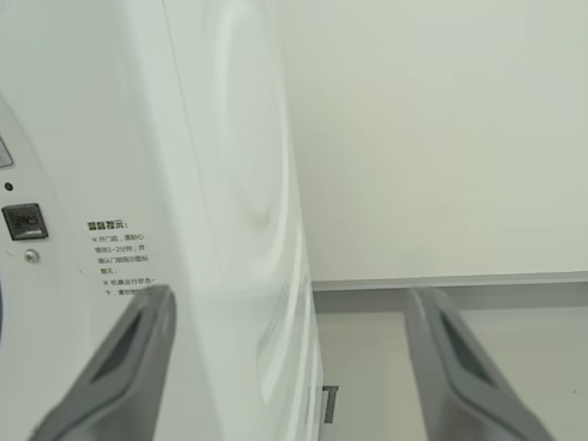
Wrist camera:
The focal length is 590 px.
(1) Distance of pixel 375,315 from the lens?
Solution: 1027 millimeters
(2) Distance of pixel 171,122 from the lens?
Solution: 296 millimeters
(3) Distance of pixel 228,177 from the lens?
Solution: 387 millimeters
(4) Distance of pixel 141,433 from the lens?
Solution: 85 millimeters
